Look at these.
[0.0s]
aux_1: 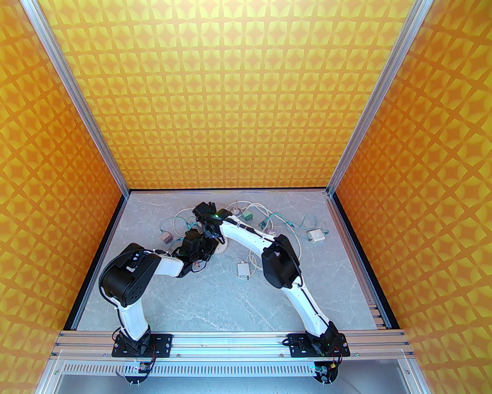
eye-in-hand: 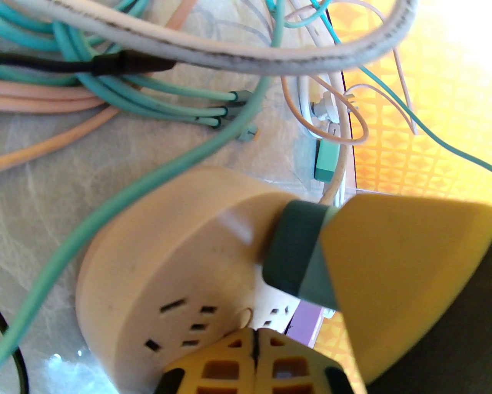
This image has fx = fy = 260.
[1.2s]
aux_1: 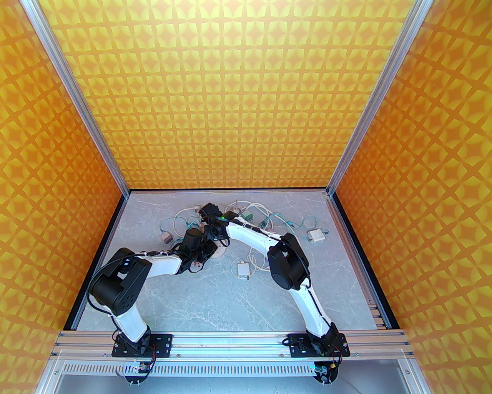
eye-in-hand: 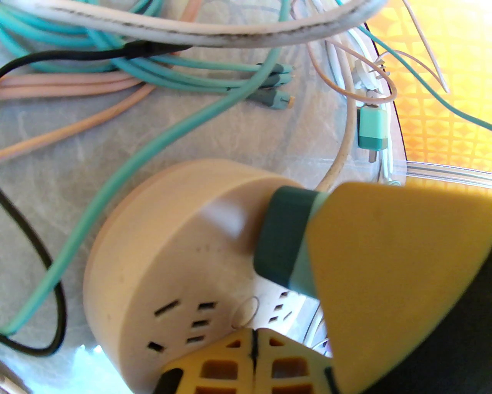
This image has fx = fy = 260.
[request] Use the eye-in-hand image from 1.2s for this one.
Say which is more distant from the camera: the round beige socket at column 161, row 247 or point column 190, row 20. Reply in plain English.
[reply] Point column 190, row 20 is the farther one.
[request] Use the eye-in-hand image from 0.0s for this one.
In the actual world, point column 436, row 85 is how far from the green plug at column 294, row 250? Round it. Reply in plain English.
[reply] It's about 45 cm.
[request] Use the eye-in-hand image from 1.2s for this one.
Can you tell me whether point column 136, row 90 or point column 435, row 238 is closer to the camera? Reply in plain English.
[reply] Point column 435, row 238, I think.
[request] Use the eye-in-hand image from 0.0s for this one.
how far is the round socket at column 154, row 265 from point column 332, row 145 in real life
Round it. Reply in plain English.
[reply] Around 24 cm, point to point.
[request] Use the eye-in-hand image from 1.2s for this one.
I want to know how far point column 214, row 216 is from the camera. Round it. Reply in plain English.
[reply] Somewhere near 6 cm.
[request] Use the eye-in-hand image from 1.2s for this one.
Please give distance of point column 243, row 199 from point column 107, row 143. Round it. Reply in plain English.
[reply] The distance is about 5 cm.
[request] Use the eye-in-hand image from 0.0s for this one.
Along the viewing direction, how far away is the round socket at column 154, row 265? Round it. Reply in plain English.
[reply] It's about 5 cm away.
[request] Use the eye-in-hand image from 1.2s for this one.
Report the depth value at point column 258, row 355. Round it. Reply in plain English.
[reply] 7 cm from the camera.
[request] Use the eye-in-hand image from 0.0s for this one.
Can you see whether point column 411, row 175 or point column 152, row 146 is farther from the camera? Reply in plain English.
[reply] It would be point column 411, row 175.
